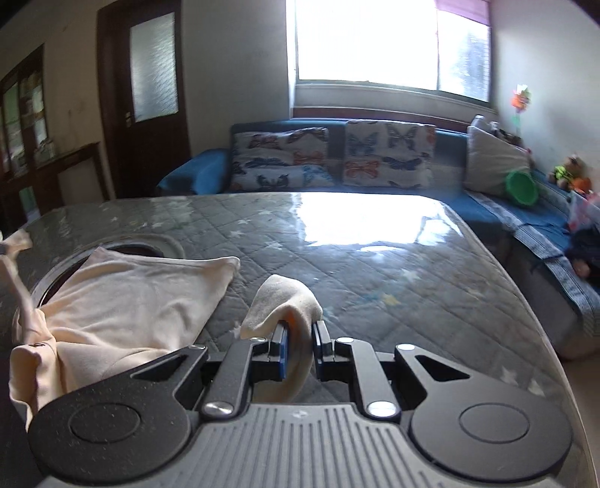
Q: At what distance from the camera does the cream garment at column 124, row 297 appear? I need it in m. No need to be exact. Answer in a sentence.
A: The range from the camera to the cream garment at column 124, row 297 is 0.31 m.
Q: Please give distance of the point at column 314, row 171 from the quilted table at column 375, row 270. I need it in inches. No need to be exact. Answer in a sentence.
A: distance from the point at column 314, row 171 to the quilted table at column 375, row 270 is roughly 57 in
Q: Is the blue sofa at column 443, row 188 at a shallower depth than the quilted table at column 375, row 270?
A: no
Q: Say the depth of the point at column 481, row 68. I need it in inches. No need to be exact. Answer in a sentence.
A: The z-distance from the camera to the point at column 481, row 68 is 78 in.
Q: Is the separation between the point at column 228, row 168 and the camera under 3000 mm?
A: yes
